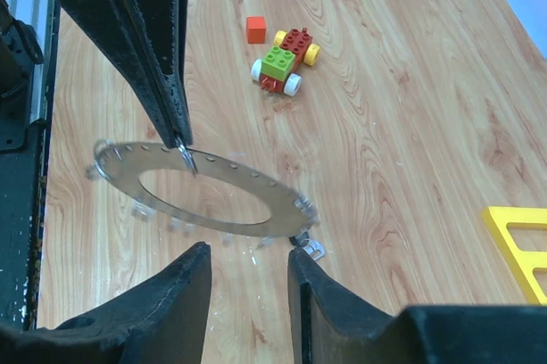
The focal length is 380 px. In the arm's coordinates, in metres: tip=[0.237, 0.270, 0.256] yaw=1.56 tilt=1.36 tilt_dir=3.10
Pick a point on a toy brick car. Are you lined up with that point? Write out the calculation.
Toy brick car: at (294, 50)
Going straight down, the gripper lands at: (227, 343)
Gap right in the picture ≈ 0.071 m
Gap up in the picture ≈ 0.358 m
Picture right, in the arm's axes = (cos(yaw), sin(yaw)) = (cos(1.56), sin(1.56)) = (0.011, 1.000)
Picture up, in the arm's axes = (-sin(yaw), cos(yaw)) = (-1.000, 0.011)
Move = gap right × picture right + gap up × picture up = 0.071 × (0.011, 1.000) + 0.358 × (-1.000, 0.011) = (-0.357, 0.075) m
Target = tip + move = (0.237, 0.270) + (-0.357, 0.075) = (-0.120, 0.345) m
Distance to move = √((-0.357)² + 0.075²) = 0.365 m
Lined up (within 0.02 m)? 0.365 ≥ 0.02, so no
